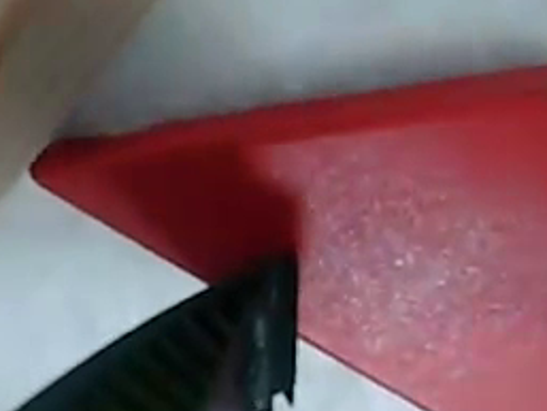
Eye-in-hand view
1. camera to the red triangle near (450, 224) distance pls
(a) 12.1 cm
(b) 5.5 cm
a
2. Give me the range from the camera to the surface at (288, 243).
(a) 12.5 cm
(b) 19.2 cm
a
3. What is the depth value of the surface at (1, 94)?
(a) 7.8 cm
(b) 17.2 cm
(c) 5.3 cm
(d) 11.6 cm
d
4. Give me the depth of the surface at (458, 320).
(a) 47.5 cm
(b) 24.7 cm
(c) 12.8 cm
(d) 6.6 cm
c
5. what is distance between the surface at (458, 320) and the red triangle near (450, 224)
1.5 cm
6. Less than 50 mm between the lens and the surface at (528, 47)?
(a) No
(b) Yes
a
